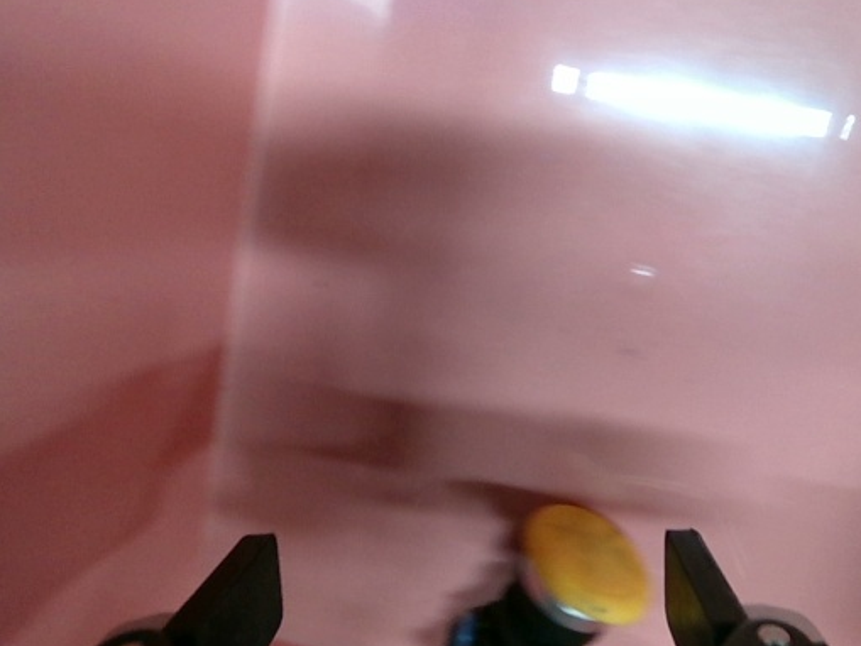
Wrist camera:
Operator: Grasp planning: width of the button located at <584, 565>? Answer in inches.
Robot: 1.5 in
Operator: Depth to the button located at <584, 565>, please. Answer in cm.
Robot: 18.1 cm, roughly.
